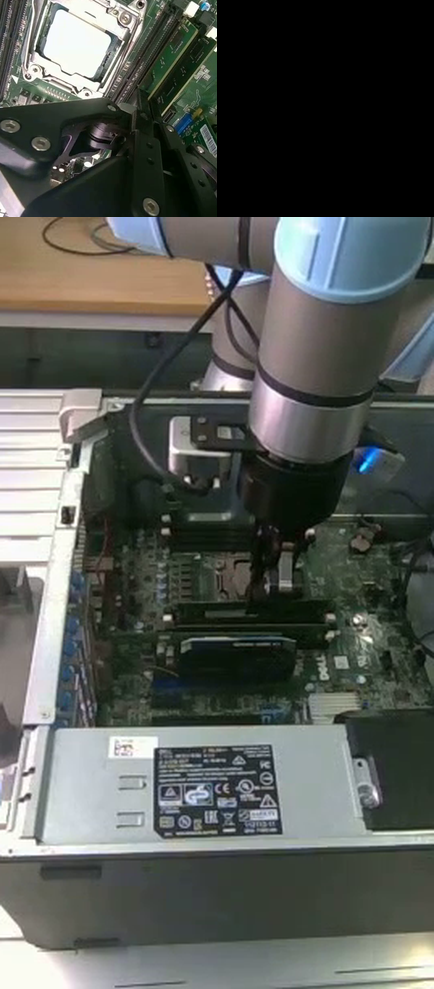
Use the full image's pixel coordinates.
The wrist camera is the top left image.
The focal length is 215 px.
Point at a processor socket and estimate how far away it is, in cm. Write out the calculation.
Pixel: (77, 45)
Edges: (29, 29), (130, 52)
Span in the image = sqrt((130 - 29)^2 + (52 - 29)^2) = 104 px
Actual span: about 7.7 cm
Depth = focal length * actual span / span in the image = 215 * 7.7 / 104 = 15.9 cm
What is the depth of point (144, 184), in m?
0.071
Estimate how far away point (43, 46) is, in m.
0.163
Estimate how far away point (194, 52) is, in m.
0.151
